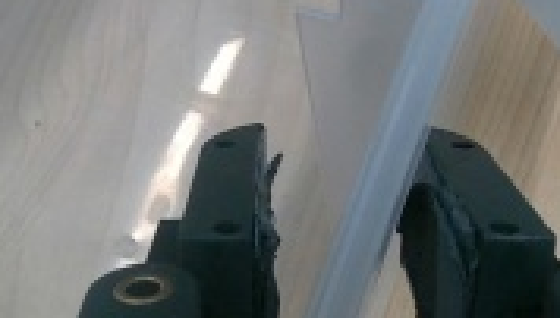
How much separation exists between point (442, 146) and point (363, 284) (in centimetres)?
2.7

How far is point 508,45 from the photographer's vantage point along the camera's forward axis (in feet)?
0.662

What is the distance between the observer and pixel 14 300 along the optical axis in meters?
0.181

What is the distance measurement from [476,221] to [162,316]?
0.038 metres

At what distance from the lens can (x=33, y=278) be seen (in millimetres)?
184

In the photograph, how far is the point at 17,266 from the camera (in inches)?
7.32

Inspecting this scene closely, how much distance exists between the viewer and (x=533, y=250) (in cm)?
7.6

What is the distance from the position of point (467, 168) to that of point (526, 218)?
0.015 meters

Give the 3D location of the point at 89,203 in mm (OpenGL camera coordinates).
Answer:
(-54, -13, -193)

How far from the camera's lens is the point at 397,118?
8.5cm

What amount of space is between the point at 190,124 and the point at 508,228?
0.134 m

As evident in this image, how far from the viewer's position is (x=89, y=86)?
0.212 meters

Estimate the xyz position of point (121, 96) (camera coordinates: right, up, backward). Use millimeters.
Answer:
(-48, 19, -209)

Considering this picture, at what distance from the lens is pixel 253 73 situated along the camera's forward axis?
208mm

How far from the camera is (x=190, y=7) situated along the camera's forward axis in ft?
0.731

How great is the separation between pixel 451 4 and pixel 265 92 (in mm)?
123

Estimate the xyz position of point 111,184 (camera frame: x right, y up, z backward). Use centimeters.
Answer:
(-4.8, -0.7, -19.5)

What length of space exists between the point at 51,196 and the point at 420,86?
13.9cm
